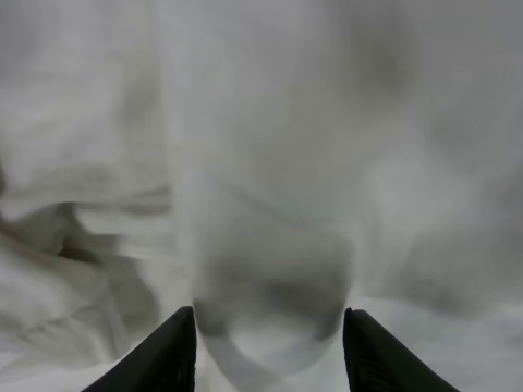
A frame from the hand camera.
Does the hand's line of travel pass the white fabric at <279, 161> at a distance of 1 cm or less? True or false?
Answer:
False
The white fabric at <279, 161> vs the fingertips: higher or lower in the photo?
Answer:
Higher
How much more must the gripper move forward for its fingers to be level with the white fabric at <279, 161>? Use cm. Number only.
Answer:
4.1
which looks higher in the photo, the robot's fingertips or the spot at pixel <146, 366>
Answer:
The robot's fingertips
